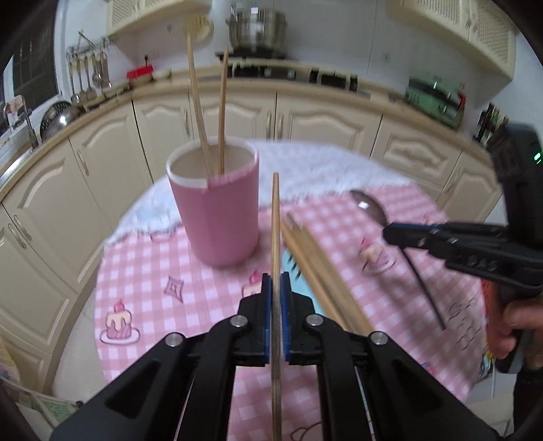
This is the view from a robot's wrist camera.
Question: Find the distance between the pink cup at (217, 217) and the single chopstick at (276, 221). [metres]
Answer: 0.050 metres

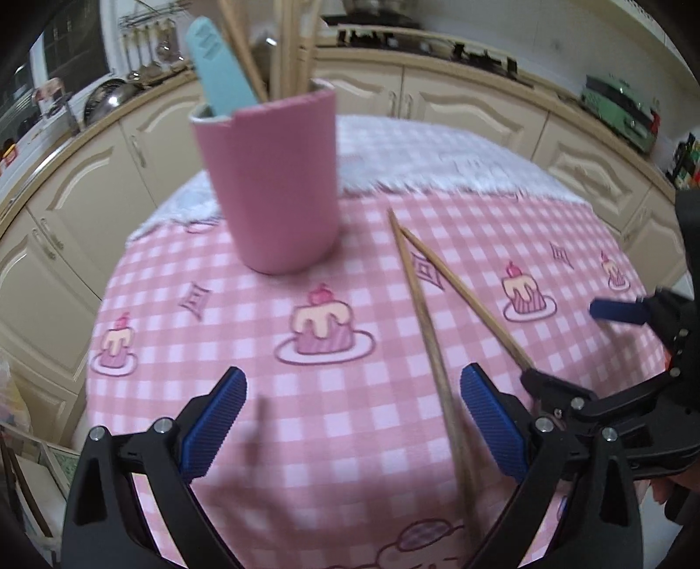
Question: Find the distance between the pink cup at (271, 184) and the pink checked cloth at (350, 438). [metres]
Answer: 0.130 metres

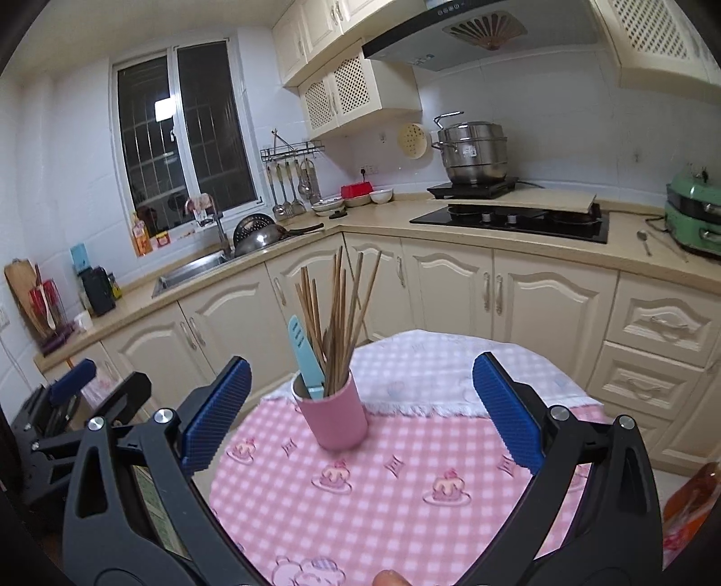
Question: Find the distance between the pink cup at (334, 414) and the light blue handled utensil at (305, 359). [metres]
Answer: 0.086 metres

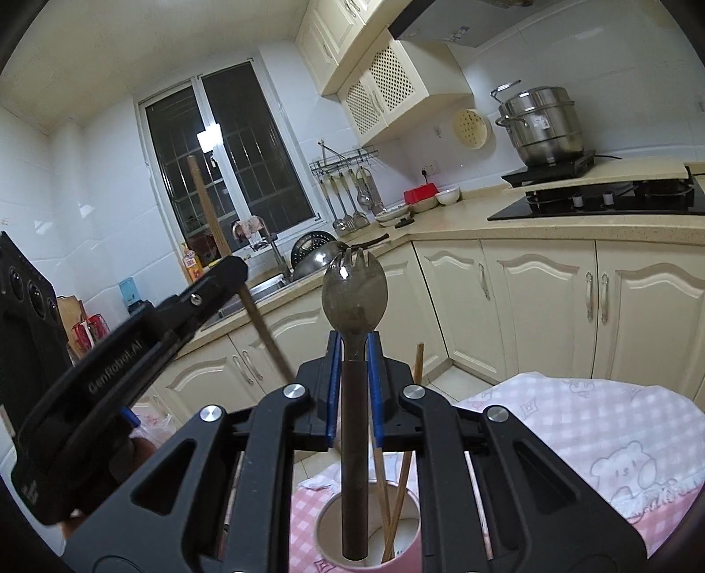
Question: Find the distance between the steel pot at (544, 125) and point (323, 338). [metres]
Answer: 1.101 metres

